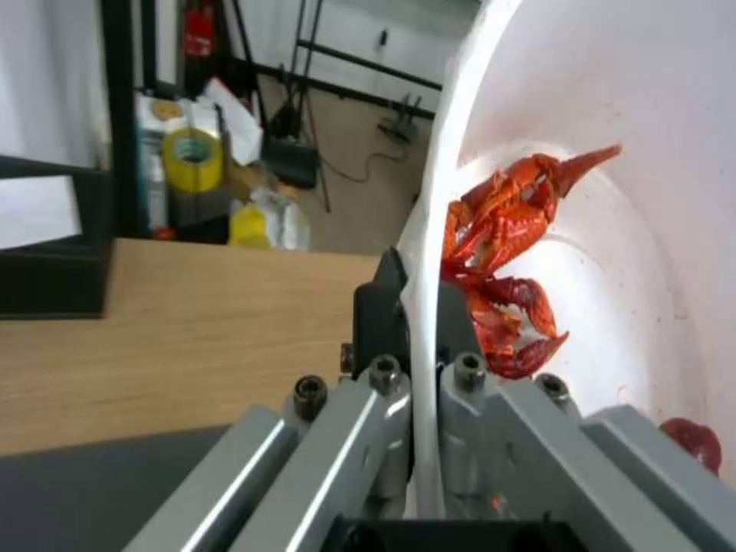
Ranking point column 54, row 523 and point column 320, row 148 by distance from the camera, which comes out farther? Point column 320, row 148.
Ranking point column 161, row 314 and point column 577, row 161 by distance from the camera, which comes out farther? Point column 161, row 314.
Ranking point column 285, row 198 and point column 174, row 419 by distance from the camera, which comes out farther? Point column 285, row 198.
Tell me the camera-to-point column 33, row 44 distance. About 19.8 inches.
